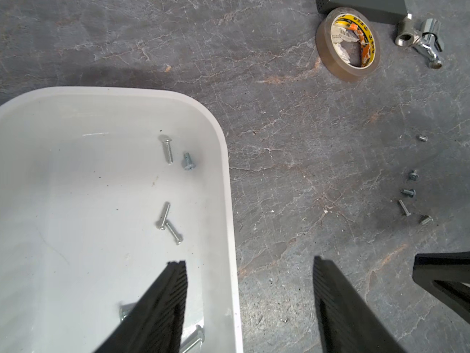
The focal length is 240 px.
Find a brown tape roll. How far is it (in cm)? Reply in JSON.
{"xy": [347, 21], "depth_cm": 35.5}
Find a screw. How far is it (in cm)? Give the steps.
Position in the image: (167, 223)
Endpoints: (166, 220), (180, 243)
Apparent size = √((180 − 166)² + (243 − 220)²) = 27 px
True size ≈ 2.5 cm
Depth = focal length × true size ÷ apparent size = 240 × 2.5 ÷ 27 = 22.2 cm
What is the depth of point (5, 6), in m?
0.222
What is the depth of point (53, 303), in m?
0.190
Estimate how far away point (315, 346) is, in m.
0.255
